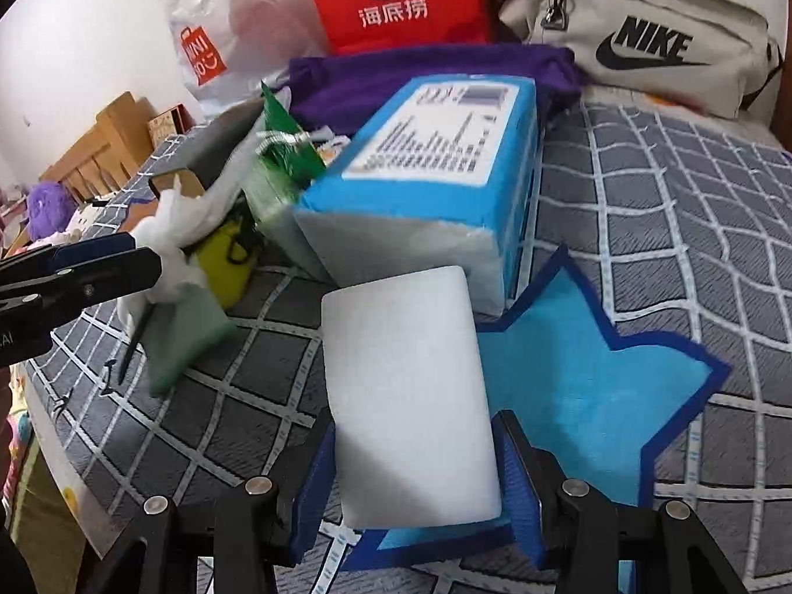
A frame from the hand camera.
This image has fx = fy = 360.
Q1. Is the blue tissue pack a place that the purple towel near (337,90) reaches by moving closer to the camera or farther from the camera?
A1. Closer.

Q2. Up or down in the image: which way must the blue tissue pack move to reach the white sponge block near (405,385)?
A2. Down.

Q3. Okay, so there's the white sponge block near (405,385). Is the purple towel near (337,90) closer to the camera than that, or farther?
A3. Farther.

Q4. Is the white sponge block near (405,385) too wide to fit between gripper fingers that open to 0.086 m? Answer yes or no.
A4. No.

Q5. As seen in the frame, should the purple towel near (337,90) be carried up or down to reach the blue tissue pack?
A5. Down.

